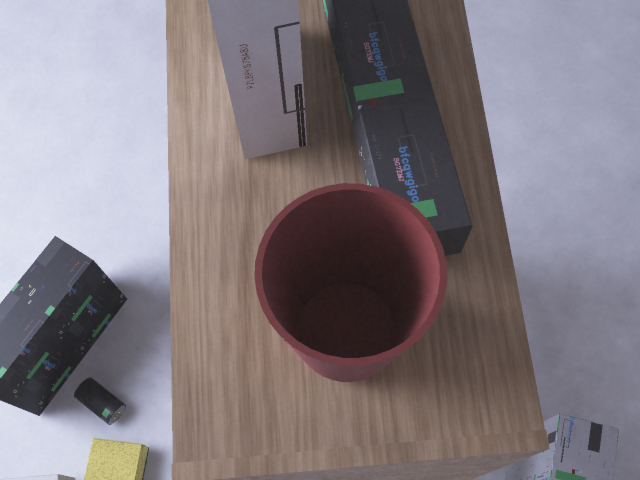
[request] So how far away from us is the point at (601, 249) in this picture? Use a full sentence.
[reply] In this image, the depth of the point at (601, 249) is roughly 108.6 cm.
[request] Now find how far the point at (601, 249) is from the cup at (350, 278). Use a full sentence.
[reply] A string stretched from the cup at (350, 278) to the point at (601, 249) would measure 79.0 cm.
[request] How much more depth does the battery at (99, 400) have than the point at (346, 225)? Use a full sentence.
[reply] The distance from the camera to the battery at (99, 400) exceeds that to the point at (346, 225) by 63.9 cm.
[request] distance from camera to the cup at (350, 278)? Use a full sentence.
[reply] The distance from the camera to the cup at (350, 278) is 39.7 cm.
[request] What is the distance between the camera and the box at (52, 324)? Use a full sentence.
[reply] The distance between the lens and the box at (52, 324) is 90.9 cm.
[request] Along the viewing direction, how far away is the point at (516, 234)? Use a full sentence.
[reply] The point at (516, 234) appears at a camera distance of 109.6 cm.
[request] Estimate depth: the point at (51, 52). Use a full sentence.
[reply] In camera coordinates, the point at (51, 52) has a depth of 122.2 cm.
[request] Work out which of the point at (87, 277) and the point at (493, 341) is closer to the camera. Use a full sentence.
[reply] Comparing the point at (87, 277) with the point at (493, 341), the nearer to the camera is the point at (493, 341).
